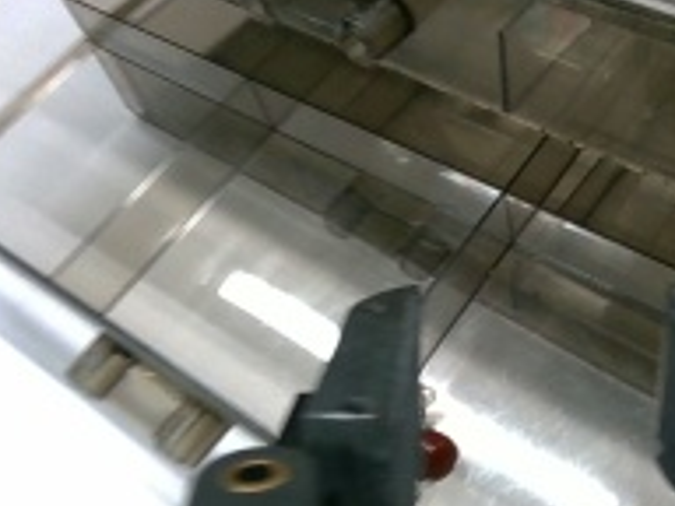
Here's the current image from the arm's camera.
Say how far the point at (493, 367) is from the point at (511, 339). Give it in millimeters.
9 millimeters
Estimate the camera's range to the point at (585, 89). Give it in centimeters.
11.8 centimeters
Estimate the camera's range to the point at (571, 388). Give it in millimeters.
178 millimeters
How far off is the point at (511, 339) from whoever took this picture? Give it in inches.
7.5 inches
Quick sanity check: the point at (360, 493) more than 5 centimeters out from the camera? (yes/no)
Yes
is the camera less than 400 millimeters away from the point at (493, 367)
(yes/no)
Yes
